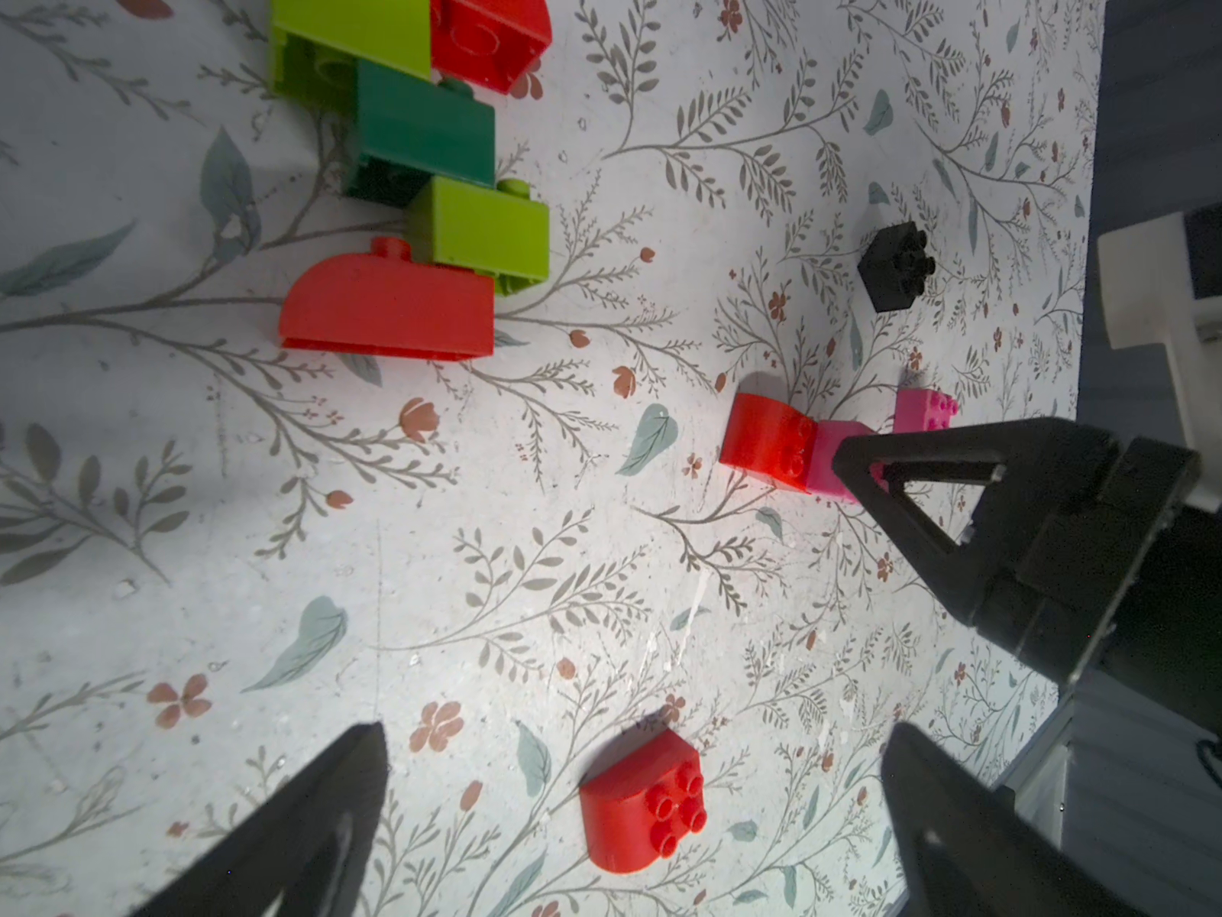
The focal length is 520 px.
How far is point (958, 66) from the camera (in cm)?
32.8
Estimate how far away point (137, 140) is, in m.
0.12
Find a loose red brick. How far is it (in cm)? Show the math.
Position in the image: (641, 801)
Edges: (588, 846), (701, 771)
Apparent span = sqrt((701 - 588)^2 + (846 - 771)^2) = 136 px
Actual span ≈ 5.2 cm
Depth = focal length * actual span / apparent span = 520 * 5.2 / 136 = 19.9 cm
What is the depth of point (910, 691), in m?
0.36
